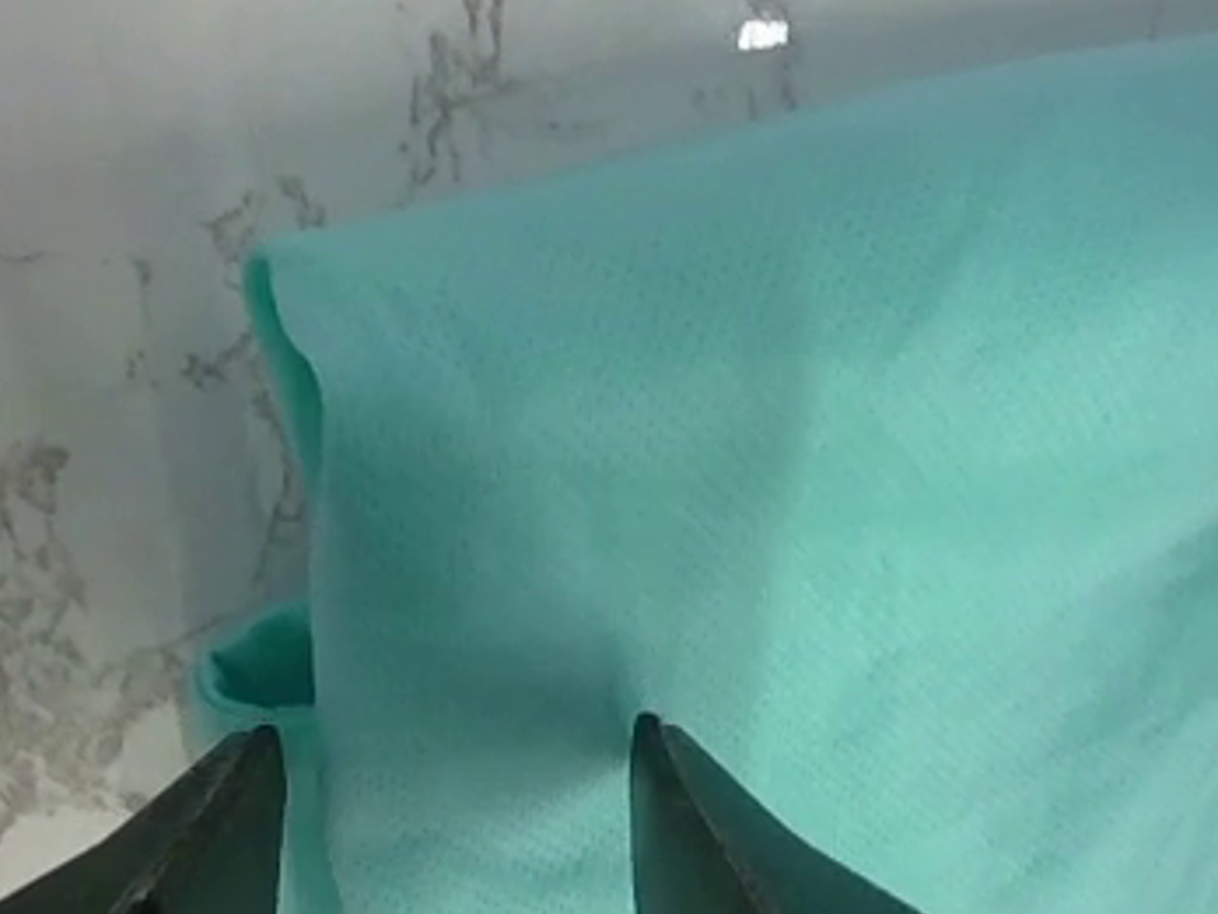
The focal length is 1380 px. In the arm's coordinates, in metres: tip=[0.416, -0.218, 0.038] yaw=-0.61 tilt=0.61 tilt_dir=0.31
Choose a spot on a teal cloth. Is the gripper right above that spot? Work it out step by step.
Teal cloth: at (1041, 449)
Spot straight below the gripper: (447, 758)
Gap right in the image ≈ 0.064 m
Gap up in the image ≈ 0.030 m
Image right, in the arm's axes = (cos(yaw), sin(yaw)) = (cos(-0.61), sin(-0.61)) = (0.820, -0.573)
Image up, in the arm's axes = (-sin(yaw), cos(yaw)) = (0.573, 0.820)
Move = gap right × image right + gap up × image up = 0.064 × (0.820, -0.573) + 0.030 × (0.573, 0.820) = (0.070, -0.012) m
Goal = tip + move = (0.416, -0.218) + (0.070, -0.012) = (0.486, -0.230) m
Distance to move = √(0.070² + (-0.012)²) = 0.071 m
Lined up (within 0.02 m)? 0.071 ≥ 0.02, so no
